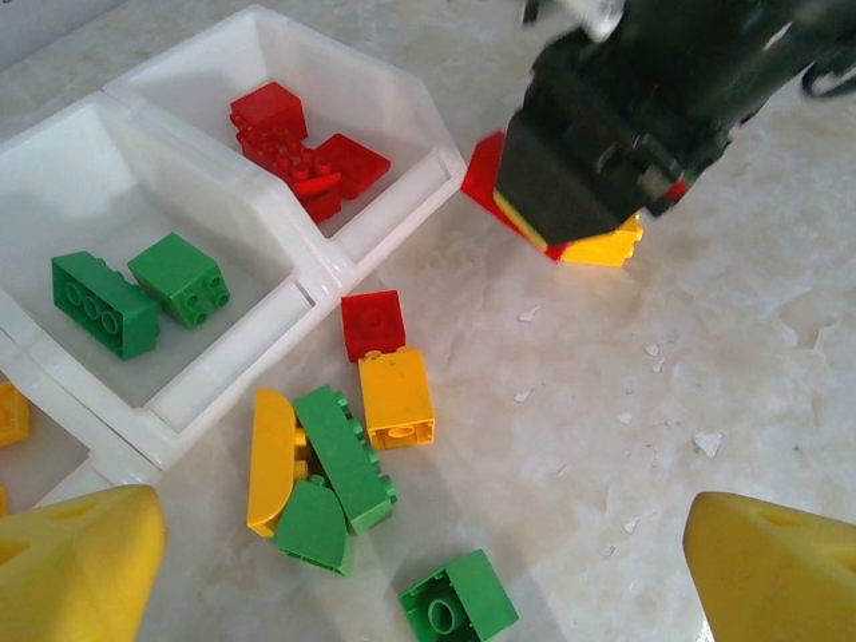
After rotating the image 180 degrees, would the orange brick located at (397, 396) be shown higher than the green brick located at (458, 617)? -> No
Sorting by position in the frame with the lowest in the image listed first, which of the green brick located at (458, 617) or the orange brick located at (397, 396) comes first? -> The green brick
